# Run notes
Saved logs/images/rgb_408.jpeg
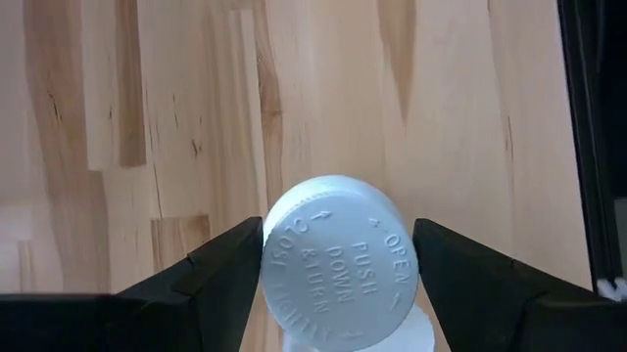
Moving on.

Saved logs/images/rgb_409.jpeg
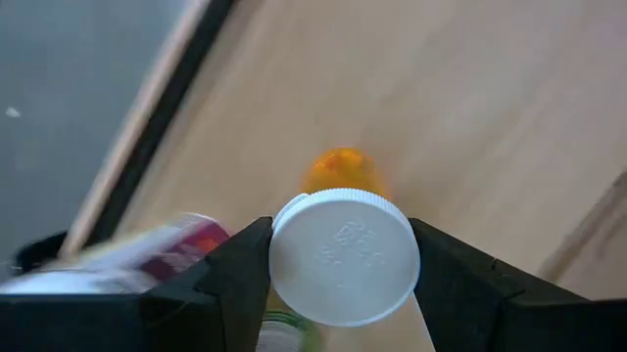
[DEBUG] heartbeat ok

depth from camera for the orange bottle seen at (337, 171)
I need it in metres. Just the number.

0.161

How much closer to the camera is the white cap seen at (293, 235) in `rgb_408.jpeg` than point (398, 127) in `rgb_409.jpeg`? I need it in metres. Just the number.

0.069

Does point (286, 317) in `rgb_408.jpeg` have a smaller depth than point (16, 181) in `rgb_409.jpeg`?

Yes.

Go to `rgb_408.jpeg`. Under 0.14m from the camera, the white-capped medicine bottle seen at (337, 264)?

Yes.

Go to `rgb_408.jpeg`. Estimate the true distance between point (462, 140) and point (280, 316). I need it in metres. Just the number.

0.199

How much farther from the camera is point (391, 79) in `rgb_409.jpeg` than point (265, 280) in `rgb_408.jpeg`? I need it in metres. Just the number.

0.065

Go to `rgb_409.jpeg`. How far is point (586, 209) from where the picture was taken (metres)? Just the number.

0.173

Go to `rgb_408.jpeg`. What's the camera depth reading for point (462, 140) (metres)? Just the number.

0.237

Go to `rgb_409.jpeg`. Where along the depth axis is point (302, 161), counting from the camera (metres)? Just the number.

0.169

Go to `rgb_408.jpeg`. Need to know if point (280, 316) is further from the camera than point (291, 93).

No.

